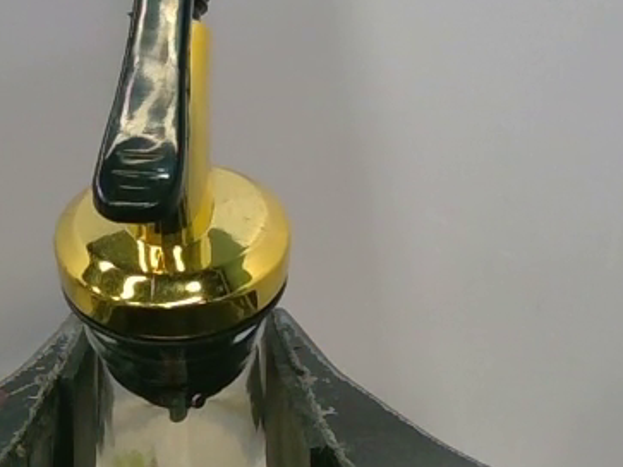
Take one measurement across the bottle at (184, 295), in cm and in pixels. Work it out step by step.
True size ≈ 3.1 cm
Opposite edges: (66, 295), (278, 295)
Size in pixels = 278 − 66 = 212 px
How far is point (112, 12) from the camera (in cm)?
63.8
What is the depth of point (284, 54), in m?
0.567
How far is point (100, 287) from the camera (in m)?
0.102
